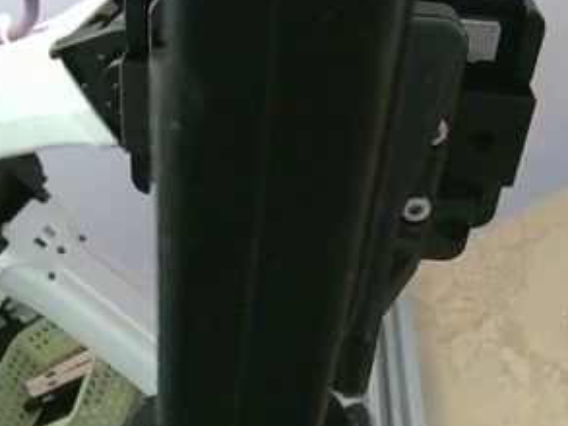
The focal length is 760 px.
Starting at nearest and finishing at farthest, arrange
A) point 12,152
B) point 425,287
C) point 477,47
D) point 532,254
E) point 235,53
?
point 235,53 → point 477,47 → point 12,152 → point 532,254 → point 425,287

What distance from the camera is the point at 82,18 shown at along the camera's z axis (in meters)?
0.334

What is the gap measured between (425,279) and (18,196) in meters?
0.420

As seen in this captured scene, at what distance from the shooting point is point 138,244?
87.2 cm

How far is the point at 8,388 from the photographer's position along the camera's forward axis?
101.0cm

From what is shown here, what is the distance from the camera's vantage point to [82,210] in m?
0.851

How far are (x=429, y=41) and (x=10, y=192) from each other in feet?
1.266

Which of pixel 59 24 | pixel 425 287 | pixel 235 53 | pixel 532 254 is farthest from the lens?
pixel 425 287

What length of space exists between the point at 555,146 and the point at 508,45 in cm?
60.4

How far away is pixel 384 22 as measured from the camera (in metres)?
0.047

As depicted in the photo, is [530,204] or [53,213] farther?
[530,204]

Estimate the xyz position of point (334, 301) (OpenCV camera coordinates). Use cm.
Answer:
(0.4, 0.7, 5.8)

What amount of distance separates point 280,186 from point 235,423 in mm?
23

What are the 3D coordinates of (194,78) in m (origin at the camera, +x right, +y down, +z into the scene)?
(-0.006, -0.009, 0.048)

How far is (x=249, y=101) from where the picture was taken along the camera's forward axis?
0.160ft

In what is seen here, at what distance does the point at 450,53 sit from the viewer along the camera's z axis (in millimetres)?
156

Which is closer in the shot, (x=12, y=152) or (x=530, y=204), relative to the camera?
(x=12, y=152)

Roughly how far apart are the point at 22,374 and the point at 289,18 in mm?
1084

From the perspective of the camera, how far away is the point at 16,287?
48.0cm

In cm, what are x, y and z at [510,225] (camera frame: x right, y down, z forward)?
(21.5, 1.1, 74.2)

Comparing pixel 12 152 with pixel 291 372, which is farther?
pixel 12 152

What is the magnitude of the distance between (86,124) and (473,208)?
0.195 meters

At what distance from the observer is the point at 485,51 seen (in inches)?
7.55
